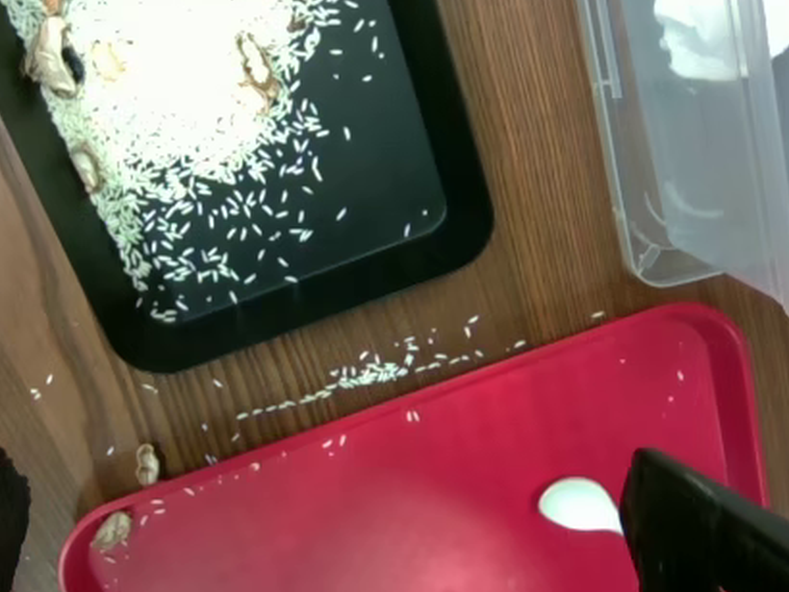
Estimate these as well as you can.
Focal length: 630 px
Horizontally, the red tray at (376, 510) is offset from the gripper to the right.
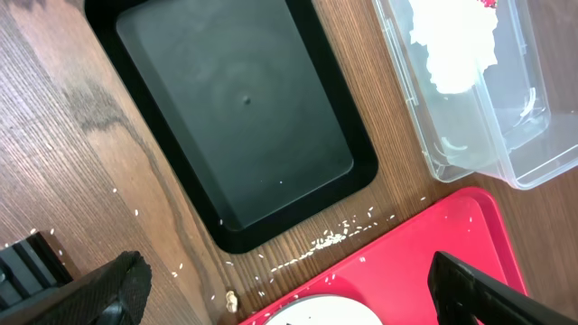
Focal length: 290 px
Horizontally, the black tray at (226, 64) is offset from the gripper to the left.
